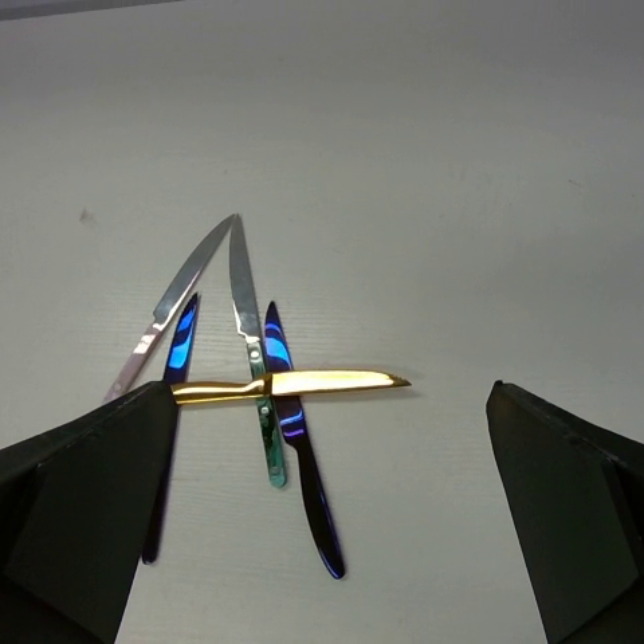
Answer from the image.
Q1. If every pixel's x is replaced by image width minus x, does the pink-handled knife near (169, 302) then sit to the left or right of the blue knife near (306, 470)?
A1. right

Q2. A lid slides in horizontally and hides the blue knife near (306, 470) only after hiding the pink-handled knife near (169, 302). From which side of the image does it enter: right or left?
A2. left

